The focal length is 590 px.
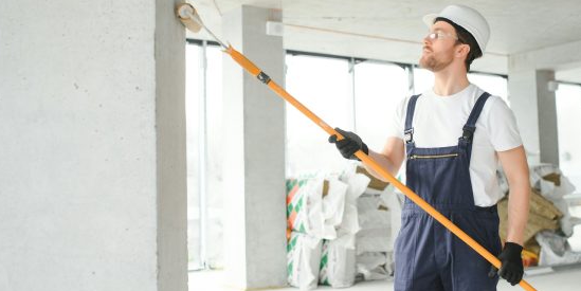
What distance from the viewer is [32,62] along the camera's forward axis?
57.7 inches

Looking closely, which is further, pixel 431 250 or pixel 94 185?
pixel 431 250

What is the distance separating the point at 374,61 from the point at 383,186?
10.3ft

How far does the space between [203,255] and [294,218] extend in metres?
1.73

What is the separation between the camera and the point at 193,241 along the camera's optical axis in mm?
7157

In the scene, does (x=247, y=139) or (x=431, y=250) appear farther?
(x=247, y=139)

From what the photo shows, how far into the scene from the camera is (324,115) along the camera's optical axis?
816cm

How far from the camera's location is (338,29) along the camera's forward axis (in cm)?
674

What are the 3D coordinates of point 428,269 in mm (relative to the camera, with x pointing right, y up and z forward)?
(429, -386, 1840)

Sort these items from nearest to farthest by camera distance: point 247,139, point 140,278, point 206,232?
1. point 140,278
2. point 247,139
3. point 206,232

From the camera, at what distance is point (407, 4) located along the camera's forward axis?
5.90m

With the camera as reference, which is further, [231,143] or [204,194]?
[204,194]

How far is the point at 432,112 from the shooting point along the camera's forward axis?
1.99 m

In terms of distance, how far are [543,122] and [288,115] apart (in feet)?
12.3

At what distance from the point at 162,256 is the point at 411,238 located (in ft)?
2.69

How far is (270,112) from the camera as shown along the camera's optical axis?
5.50 metres

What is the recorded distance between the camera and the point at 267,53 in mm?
5501

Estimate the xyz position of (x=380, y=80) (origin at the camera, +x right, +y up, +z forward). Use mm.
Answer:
(1306, 937, 8599)

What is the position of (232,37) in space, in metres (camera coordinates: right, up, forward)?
(-0.55, 1.01, 5.56)

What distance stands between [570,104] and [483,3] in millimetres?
6492

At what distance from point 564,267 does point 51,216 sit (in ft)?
20.1

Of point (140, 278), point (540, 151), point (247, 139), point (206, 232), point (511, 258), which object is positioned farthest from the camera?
point (540, 151)

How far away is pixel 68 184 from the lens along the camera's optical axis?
146cm
